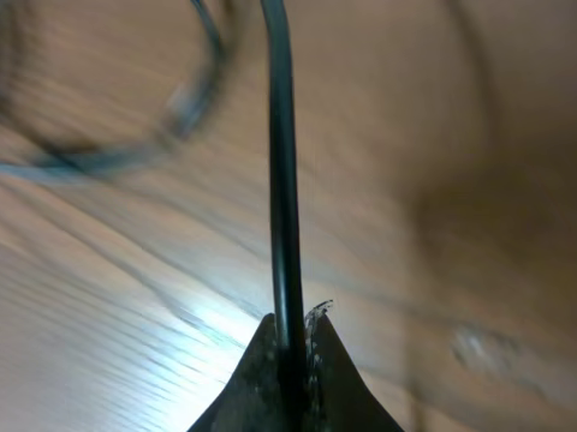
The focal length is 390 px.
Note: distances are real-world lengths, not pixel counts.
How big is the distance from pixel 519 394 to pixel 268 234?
0.119 meters

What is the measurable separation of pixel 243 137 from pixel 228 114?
0.013 meters

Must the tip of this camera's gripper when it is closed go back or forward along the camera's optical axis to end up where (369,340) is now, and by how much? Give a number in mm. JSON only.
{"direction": "forward", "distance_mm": 69}

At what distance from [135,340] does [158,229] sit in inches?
2.19

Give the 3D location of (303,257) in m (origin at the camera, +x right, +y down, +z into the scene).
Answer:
(0.007, 0.018, 0.170)

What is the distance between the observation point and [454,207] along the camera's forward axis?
0.156m

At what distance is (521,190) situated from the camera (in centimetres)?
15.0

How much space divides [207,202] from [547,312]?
148 millimetres

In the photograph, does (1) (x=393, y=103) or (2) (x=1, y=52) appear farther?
(2) (x=1, y=52)

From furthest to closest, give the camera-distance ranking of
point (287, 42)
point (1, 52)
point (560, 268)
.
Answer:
1. point (1, 52)
2. point (287, 42)
3. point (560, 268)

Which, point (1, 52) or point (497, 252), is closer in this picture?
point (497, 252)

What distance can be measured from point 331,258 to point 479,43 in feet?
0.346

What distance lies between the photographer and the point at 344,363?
0.238 ft

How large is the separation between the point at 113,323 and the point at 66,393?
4.7 centimetres

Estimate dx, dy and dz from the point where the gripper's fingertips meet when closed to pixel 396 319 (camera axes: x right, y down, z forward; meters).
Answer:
(0.044, 0.009, 0.067)

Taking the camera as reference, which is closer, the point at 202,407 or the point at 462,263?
the point at 462,263

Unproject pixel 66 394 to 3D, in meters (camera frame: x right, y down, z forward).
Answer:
(-0.114, 0.092, 0.200)

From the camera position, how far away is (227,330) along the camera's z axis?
17.9cm

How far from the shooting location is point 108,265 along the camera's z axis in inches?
7.61

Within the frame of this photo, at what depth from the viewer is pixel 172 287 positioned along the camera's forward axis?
0.608 feet

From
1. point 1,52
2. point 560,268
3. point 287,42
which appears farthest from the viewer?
point 1,52

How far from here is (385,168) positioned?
0.532ft

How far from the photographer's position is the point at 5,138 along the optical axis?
208mm

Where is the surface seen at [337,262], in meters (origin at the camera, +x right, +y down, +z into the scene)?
(0.021, 0.020, 0.167)

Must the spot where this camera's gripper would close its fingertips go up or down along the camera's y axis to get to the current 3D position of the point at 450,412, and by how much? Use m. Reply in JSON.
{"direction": "down", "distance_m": 0.045}

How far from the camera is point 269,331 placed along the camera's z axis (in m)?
0.086

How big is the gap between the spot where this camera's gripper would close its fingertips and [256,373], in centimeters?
2.7
